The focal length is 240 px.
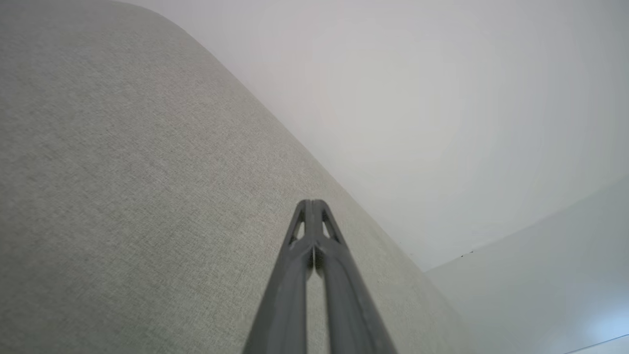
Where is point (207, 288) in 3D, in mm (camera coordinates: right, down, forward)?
(-85, 80, 185)

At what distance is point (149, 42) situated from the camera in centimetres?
31.3

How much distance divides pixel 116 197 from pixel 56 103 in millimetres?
91

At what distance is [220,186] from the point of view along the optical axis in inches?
9.64

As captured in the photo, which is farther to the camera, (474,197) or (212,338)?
(474,197)

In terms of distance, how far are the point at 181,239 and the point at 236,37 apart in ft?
1.82

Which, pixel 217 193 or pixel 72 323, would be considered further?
pixel 217 193

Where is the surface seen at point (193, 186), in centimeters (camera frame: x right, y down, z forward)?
(-11.5, 0.1, 22.3)

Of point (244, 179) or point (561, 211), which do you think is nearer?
point (244, 179)

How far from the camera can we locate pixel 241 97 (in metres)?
0.41

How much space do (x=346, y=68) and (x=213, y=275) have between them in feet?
1.76

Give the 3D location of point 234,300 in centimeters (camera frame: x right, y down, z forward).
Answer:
(-6.7, 9.3, 19.4)

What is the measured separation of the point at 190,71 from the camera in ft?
1.11

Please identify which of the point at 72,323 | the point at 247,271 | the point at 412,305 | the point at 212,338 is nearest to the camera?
the point at 72,323

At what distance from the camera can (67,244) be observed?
13.9 cm

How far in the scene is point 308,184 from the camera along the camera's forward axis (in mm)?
387

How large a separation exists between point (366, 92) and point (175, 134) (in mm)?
477

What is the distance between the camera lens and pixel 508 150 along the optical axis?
0.64 metres

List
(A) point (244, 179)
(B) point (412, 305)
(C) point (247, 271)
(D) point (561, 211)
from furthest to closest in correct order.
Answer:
(D) point (561, 211)
(B) point (412, 305)
(A) point (244, 179)
(C) point (247, 271)

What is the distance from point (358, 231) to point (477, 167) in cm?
47.2

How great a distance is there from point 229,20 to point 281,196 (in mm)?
491

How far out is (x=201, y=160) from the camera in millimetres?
247

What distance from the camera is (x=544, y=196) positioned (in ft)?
2.33
